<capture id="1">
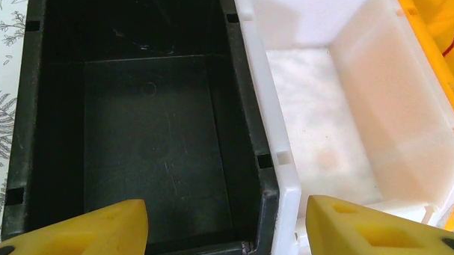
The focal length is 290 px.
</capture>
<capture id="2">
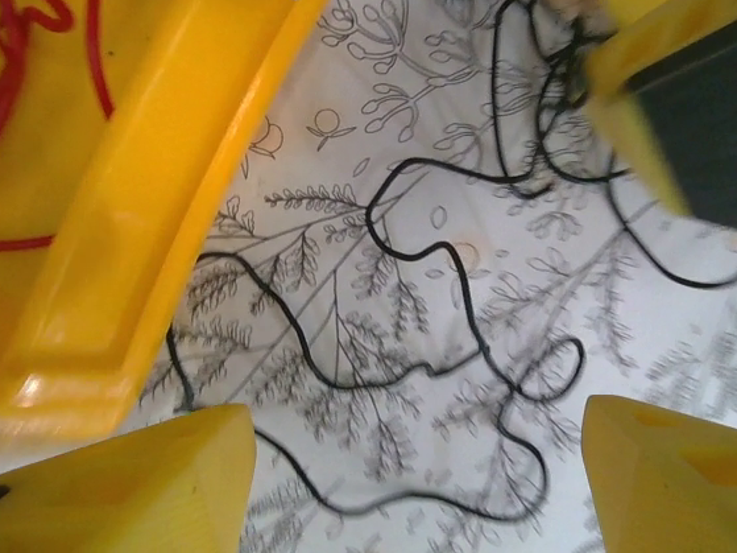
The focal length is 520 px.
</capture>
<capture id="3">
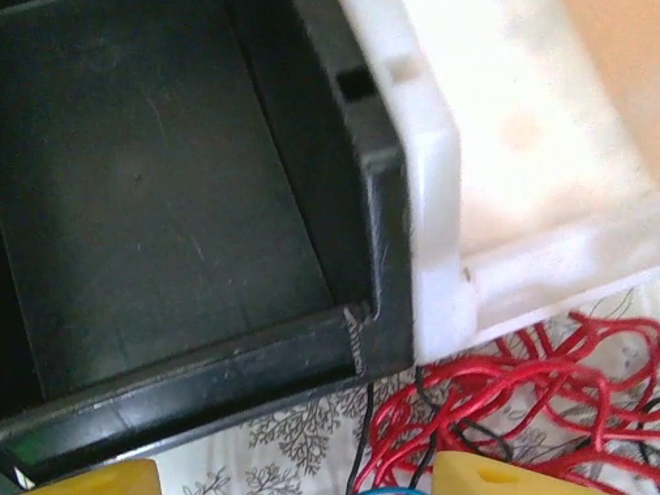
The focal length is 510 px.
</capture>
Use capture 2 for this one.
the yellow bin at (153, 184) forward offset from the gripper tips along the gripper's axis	26 millimetres.
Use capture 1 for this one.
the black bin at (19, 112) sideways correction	Left 97 millimetres.
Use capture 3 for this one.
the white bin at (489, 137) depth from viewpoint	179 millimetres.
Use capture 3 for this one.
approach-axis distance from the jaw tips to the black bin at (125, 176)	105 millimetres.
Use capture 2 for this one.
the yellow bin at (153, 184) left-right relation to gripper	Left.
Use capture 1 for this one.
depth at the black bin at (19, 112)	137 millimetres.
